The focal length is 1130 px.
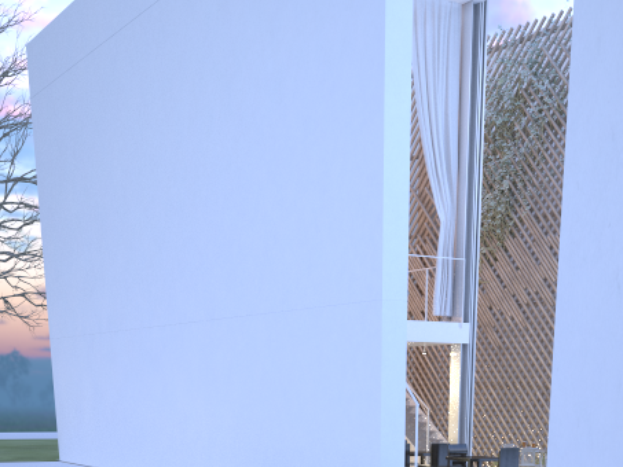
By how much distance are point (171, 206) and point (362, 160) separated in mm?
3300

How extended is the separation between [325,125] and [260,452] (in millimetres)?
2395

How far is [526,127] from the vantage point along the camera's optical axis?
12622 millimetres

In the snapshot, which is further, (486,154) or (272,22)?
(486,154)

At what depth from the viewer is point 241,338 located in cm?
979

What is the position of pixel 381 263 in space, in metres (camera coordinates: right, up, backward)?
(0.44, -0.16, -7.94)

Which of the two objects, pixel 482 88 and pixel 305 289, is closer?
pixel 305 289

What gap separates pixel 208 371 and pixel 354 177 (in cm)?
275

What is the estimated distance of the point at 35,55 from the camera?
14636 millimetres

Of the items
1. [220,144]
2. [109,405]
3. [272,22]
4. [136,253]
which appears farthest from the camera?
[109,405]

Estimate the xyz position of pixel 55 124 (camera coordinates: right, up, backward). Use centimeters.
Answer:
(-269, 100, -1405)

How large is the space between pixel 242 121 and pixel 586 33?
264 inches

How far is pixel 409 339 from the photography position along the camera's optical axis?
1019 centimetres

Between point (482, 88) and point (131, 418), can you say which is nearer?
point (482, 88)

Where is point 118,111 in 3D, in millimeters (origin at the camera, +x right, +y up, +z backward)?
(-1759, 984, -12281)

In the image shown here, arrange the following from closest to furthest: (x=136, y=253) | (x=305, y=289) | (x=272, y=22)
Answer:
(x=305, y=289), (x=272, y=22), (x=136, y=253)

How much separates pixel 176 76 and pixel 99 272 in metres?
2.64

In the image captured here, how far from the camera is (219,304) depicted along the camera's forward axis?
33.4ft

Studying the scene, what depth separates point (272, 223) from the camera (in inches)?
368

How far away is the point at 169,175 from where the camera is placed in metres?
11.2

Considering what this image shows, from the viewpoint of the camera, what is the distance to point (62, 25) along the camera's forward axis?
13731 mm

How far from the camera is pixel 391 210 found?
314 inches

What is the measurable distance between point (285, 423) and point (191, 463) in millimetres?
1966
